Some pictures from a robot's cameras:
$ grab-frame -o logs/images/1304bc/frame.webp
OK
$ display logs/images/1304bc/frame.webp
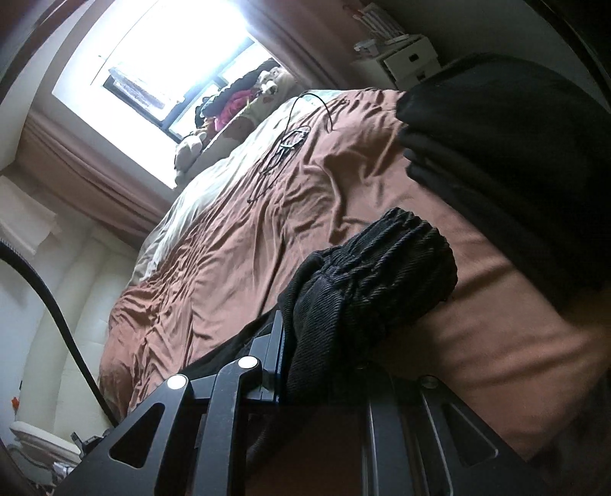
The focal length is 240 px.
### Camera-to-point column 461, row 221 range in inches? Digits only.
9

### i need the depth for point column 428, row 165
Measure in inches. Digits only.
10

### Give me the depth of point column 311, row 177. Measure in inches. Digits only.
19

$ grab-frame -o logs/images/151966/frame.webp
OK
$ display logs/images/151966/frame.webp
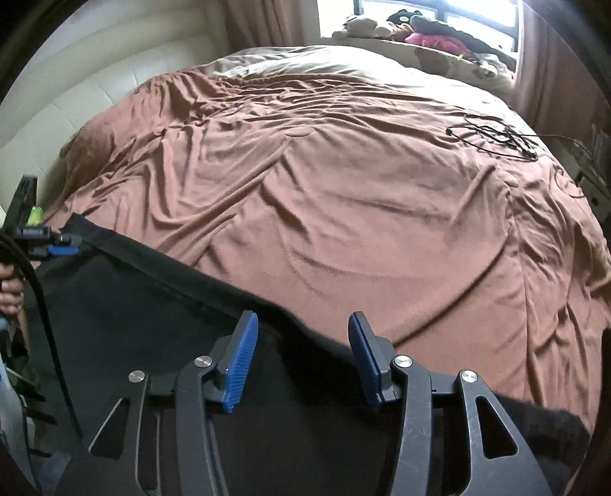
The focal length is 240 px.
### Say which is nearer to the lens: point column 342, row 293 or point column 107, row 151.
point column 342, row 293

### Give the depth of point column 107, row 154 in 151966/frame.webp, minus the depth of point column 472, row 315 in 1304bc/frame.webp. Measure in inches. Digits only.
12

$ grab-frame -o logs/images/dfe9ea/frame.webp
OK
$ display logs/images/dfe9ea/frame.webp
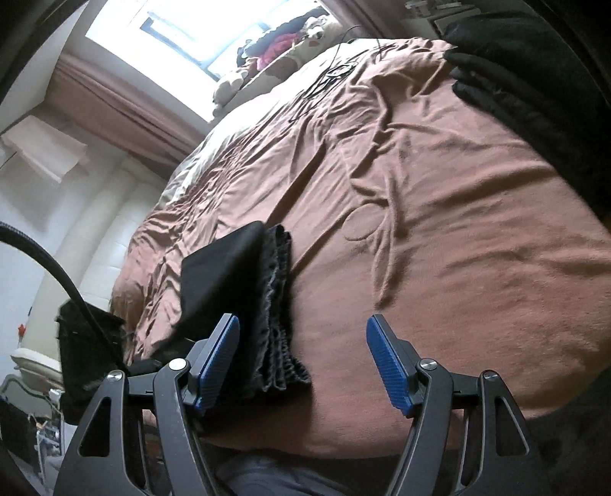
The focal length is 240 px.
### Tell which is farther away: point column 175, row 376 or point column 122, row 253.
point column 122, row 253

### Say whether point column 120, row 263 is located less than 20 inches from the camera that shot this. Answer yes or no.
No.

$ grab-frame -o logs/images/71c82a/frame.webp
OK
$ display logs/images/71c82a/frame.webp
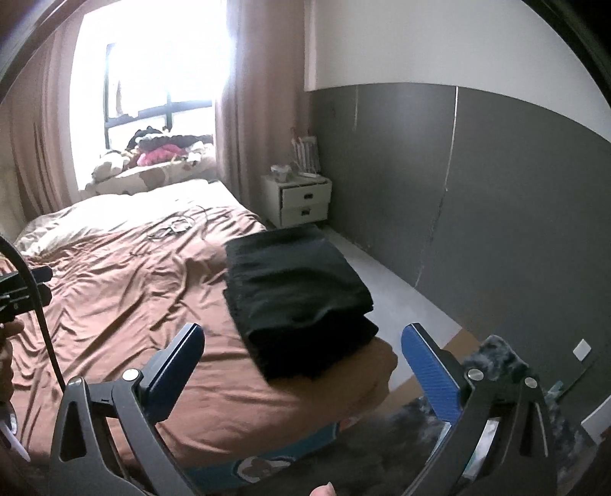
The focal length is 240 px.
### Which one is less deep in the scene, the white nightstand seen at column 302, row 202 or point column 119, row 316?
point column 119, row 316

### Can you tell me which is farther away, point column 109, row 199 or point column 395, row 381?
point column 109, row 199

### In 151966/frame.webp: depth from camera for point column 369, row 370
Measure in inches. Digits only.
3

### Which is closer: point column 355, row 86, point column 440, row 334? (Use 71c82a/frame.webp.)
point column 440, row 334

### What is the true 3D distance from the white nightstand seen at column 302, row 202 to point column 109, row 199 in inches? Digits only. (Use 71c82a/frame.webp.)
54

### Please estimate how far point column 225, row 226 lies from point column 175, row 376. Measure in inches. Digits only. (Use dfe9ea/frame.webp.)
18

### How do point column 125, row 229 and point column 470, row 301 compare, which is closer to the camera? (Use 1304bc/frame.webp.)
point column 470, row 301

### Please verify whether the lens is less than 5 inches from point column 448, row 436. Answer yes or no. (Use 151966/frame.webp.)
Yes.

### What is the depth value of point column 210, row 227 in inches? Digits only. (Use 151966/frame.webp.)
11

